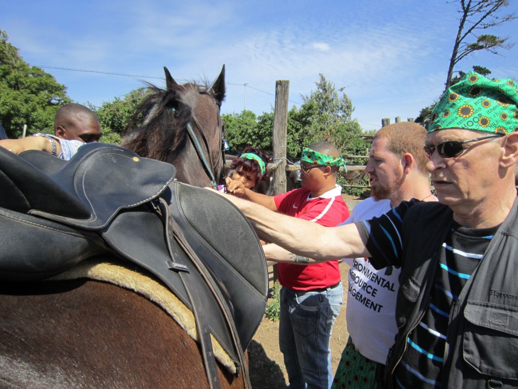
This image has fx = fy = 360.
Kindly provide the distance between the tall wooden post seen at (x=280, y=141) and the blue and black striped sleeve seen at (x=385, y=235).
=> 184.3 centimeters
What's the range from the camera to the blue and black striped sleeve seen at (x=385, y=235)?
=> 83.5 centimeters
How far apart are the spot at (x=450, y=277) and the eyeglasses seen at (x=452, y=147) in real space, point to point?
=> 25.5 centimeters
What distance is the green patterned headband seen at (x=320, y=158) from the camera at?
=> 136.1 centimeters
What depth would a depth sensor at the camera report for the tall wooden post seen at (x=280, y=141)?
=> 261.0 centimeters
